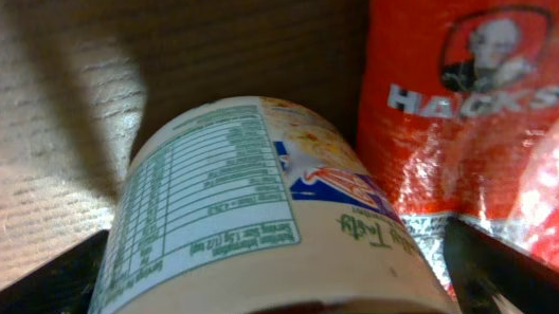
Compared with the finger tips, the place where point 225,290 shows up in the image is lower.
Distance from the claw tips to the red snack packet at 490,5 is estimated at 8 centimetres.
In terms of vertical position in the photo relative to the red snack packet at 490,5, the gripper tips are further down.
